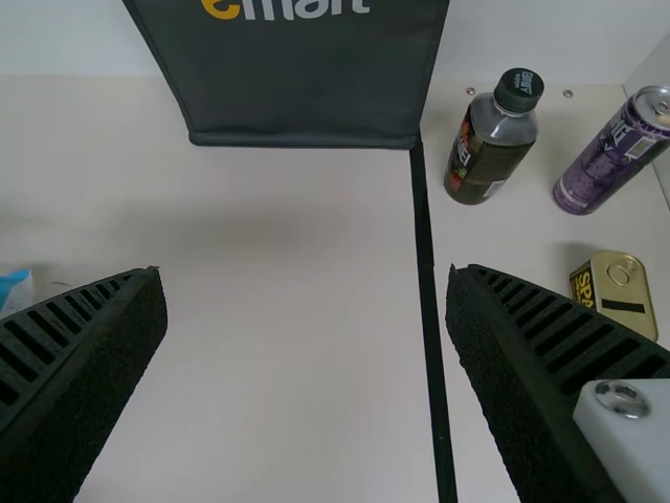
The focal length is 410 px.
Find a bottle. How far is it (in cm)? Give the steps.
Location: (496, 136)
Edge pixels: (463, 120), (526, 152)
Apparent span = sqrt((526 - 463)**2 + (152 - 120)**2) = 71 px
Actual span ~ 7.1 cm
Depth = focal length * actual span / apparent span = 410 * 7.1 / 71 = 41.0 cm
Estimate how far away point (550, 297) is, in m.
0.090
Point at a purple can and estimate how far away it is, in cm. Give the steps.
Location: (633, 138)
Edge pixels: (600, 132), (638, 171)
Apparent span = sqrt((638 - 600)**2 + (171 - 132)**2) = 54 px
Actual span ~ 5.4 cm
Depth = focal length * actual span / apparent span = 410 * 5.4 / 54 = 41.0 cm
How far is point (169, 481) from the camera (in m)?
0.379
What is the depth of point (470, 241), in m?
0.490
